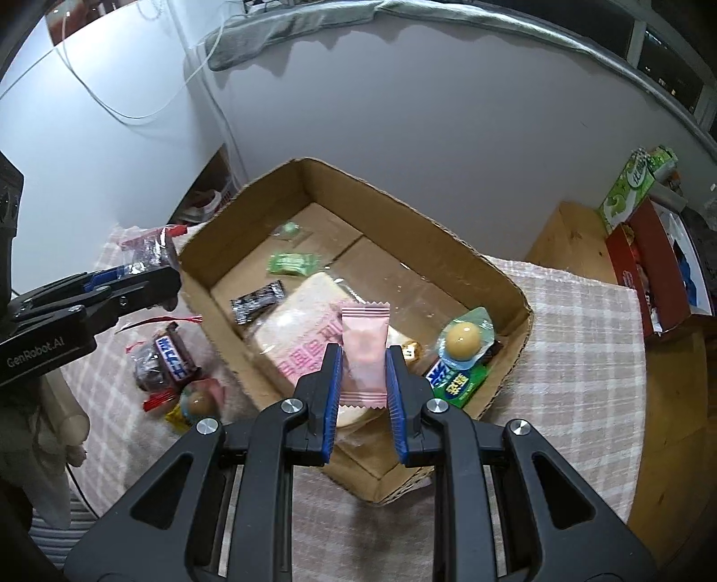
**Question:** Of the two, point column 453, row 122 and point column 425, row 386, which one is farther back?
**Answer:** Point column 453, row 122.

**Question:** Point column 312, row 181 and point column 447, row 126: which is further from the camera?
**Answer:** Point column 447, row 126.

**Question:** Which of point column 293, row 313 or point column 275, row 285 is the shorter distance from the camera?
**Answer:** Point column 293, row 313.

